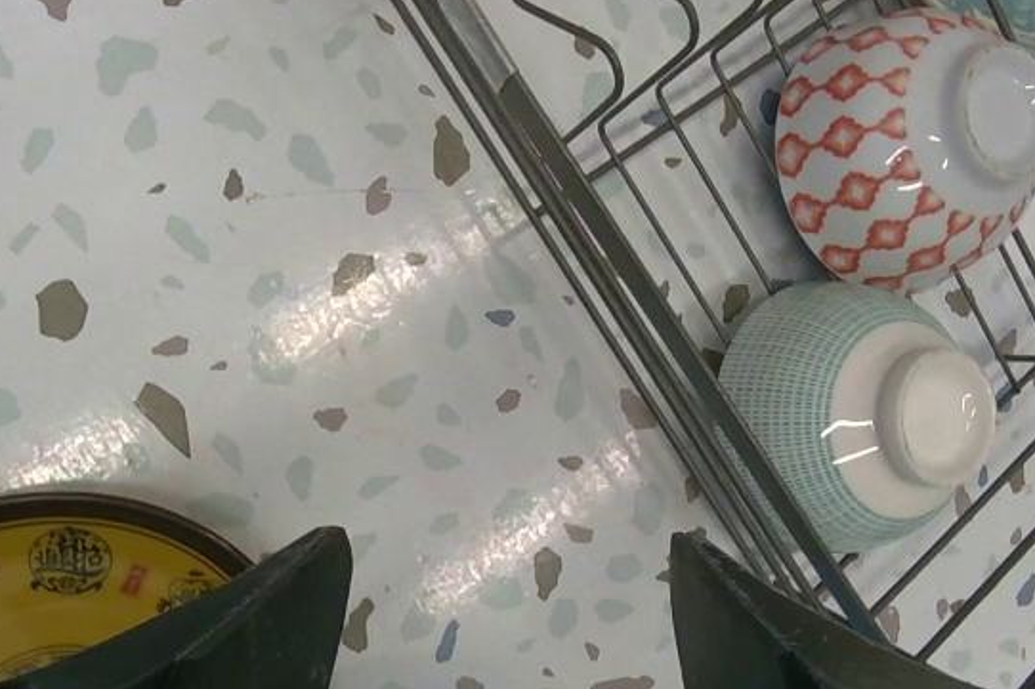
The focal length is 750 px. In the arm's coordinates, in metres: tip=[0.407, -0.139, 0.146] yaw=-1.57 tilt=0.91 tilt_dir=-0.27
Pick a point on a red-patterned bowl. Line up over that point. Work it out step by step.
Red-patterned bowl: pixel (909, 140)
Going straight down, the gripper lands at: (406, 495)
Error right in the picture ≈ 0.168 m
Error up in the picture ≈ 0.129 m
Picture right, in the arm's axes = (cos(yaw), sin(yaw)) = (cos(-1.57), sin(-1.57)) = (0.001, -1.000)
Picture up, in the arm's axes = (-sin(yaw), cos(yaw)) = (1.000, 0.001)
Move = error right · picture right + error up · picture up = 0.168 · (0.001, -1.000) + 0.129 · (1.000, 0.001) = (0.129, -0.168) m
Goal = tip + move = (0.407, -0.139) + (0.129, -0.168) = (0.536, -0.307) m
Length of the move = √(0.129² + (-0.168)²) = 0.212 m
Lined up to begin with (within 0.02 m)? 0.212 ≥ 0.02, so no
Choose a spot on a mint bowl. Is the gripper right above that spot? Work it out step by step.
Mint bowl: pixel (862, 417)
Going straight down, the gripper lands at: (406, 495)
Error right in the picture ≈ 0.145 m
Error up in the picture ≈ 0.028 m
Picture right, in the arm's axes = (cos(yaw), sin(yaw)) = (cos(-1.57), sin(-1.57)) = (0.001, -1.000)
Picture up, in the arm's axes = (-sin(yaw), cos(yaw)) = (1.000, 0.001)
Move = error right · picture right + error up · picture up = 0.145 · (0.001, -1.000) + 0.028 · (1.000, 0.001) = (0.028, -0.145) m
Goal = tip + move = (0.407, -0.139) + (0.028, -0.145) = (0.435, -0.284) m
Length of the move = √(0.028² + (-0.145)²) = 0.148 m
Lined up (within 0.02 m)? 0.148 ≥ 0.02, so no
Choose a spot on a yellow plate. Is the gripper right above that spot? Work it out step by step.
Yellow plate: pixel (41, 598)
Going straight down, the gripper lands at: (406, 495)
Error right in the picture ≈ -0.114 m
Error up in the picture ≈ -0.030 m
Picture right, in the arm's axes = (cos(yaw), sin(yaw)) = (cos(-1.57), sin(-1.57)) = (0.001, -1.000)
Picture up, in the arm's axes = (-sin(yaw), cos(yaw)) = (1.000, 0.001)
Move = error right · picture right + error up · picture up = -0.114 · (0.001, -1.000) + (-0.030) · (1.000, 0.001) = (-0.030, 0.114) m
Goal = tip + move = (0.407, -0.139) + (-0.030, 0.114) = (0.377, -0.025) m
Length of the move = √((-0.030)² + 0.114²) = 0.118 m
Lined up (within 0.02 m)? 0.118 ≥ 0.02, so no
